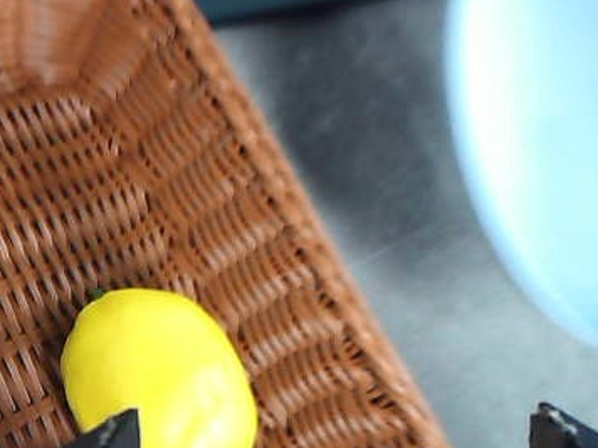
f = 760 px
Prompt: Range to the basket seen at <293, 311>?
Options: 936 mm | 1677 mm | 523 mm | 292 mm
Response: 292 mm

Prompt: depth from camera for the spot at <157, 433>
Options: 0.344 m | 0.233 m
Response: 0.233 m

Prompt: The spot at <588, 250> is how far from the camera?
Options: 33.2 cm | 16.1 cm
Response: 33.2 cm

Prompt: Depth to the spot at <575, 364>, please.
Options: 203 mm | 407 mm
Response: 407 mm

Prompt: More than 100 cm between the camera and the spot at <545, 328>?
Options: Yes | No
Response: No

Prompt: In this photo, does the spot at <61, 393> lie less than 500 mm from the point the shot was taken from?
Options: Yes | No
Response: Yes

